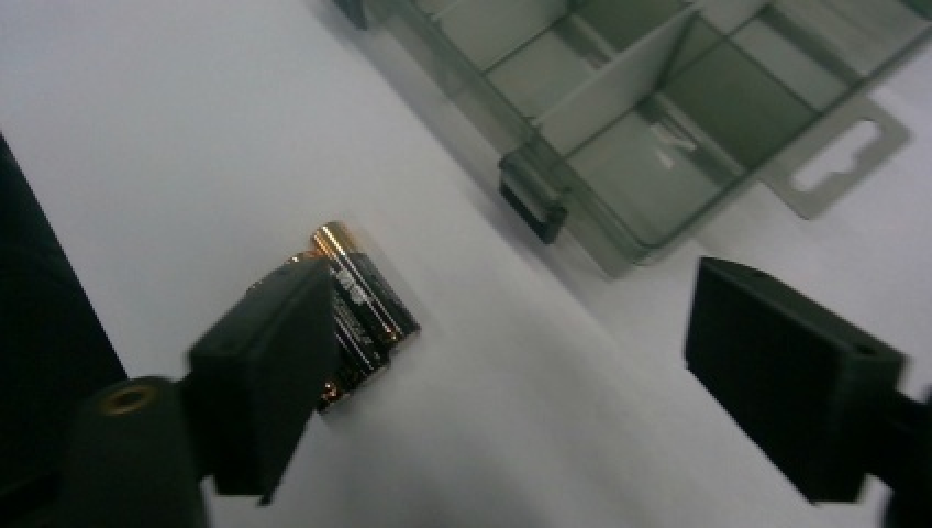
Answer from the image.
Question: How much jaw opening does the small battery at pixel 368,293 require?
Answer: 1.5 centimetres

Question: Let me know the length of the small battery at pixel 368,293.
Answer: 5.0 centimetres

